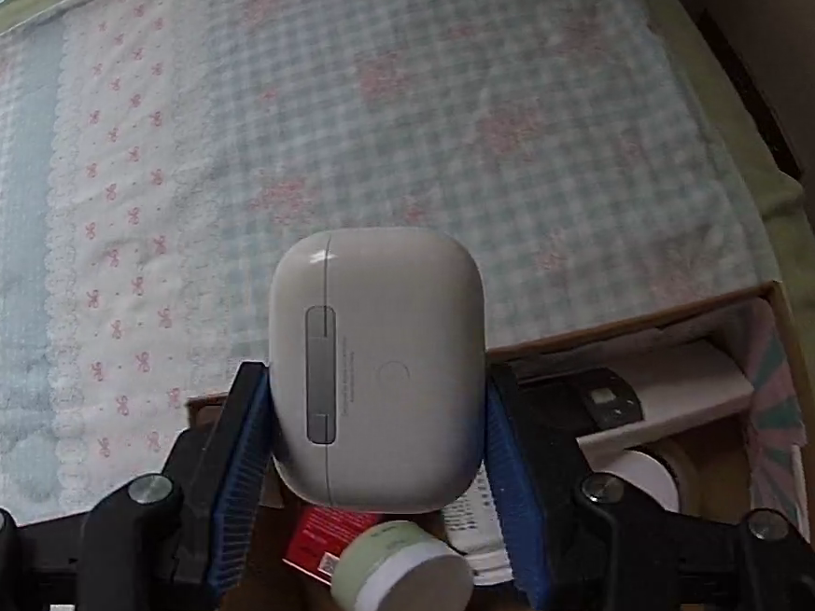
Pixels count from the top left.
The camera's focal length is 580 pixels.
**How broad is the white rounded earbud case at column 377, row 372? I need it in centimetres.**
Roughly 4.1 centimetres.

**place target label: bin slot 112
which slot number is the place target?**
slot 112

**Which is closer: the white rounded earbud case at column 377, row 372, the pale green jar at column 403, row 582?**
The white rounded earbud case.

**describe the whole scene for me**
A black gripper with blue ridged pads is holding a glossy white rounded case above an open cardboard box. The box holds assorted small items, including a red packet, a pale green and white round container and a white carton. Behind it is a patterned fabric with pale checks, pink flowers and a lacy strip.

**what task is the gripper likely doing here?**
It looks to be moving a held item into or out of a box of small items.

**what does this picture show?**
A two-fingered gripper holding a white rounded case over a cardboard box of small items, with a patterned cloth behind.

